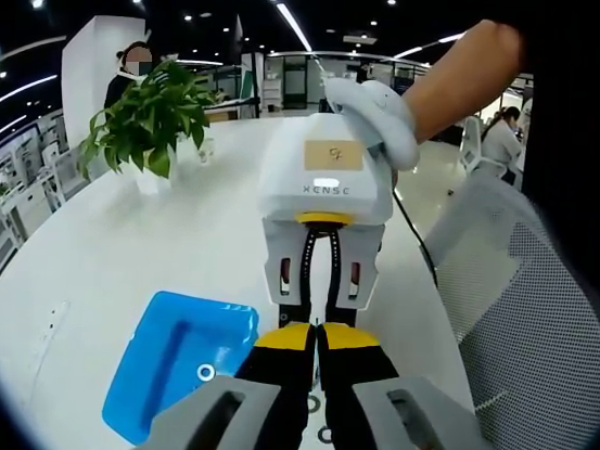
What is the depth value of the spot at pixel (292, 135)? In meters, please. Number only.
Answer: 0.103
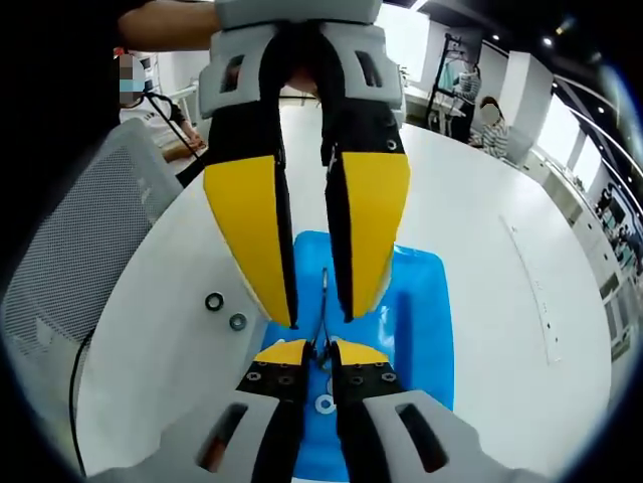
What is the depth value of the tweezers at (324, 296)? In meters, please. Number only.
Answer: 0.185
